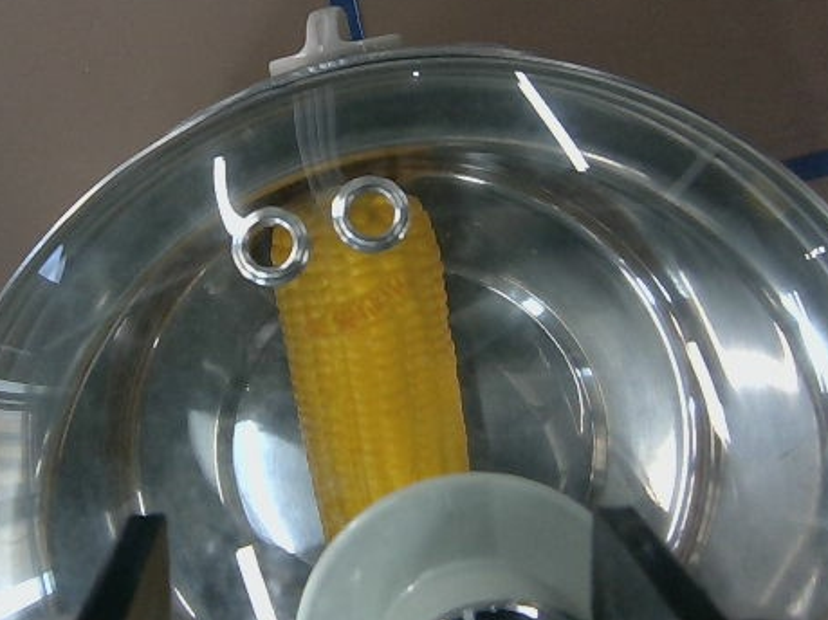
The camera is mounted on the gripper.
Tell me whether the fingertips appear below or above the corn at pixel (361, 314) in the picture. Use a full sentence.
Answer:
In the picture, the fingertips are below the corn at pixel (361, 314).
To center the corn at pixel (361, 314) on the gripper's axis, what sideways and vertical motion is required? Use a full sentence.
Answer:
The sideways and vertical offset from the gripper's axis to the corn at pixel (361, 314) is 0.2cm right and 2.8cm up.
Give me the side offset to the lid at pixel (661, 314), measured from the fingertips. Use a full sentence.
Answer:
The sideways correction needed to align the end effector with the lid at pixel (661, 314) is 9.6cm right.
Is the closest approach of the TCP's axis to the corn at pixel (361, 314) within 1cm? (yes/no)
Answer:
no
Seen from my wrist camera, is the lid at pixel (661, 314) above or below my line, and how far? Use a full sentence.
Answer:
The end-effector-frame vertical offset from the gripper line to the lid at pixel (661, 314) comes out to 2.4cm up.
